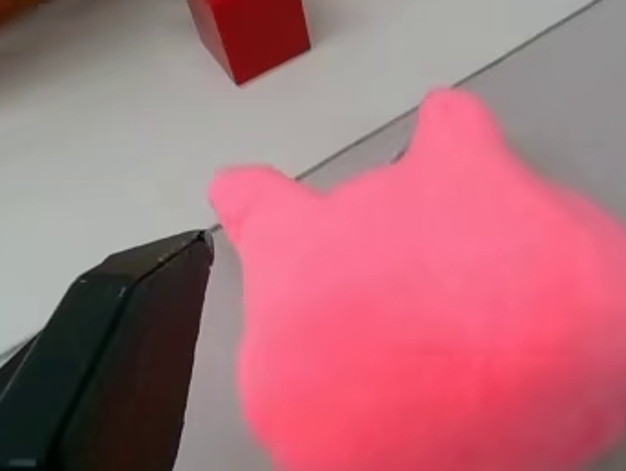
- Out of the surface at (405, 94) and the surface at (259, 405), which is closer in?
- The surface at (259, 405) sits closer.
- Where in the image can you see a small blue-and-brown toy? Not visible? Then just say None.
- None
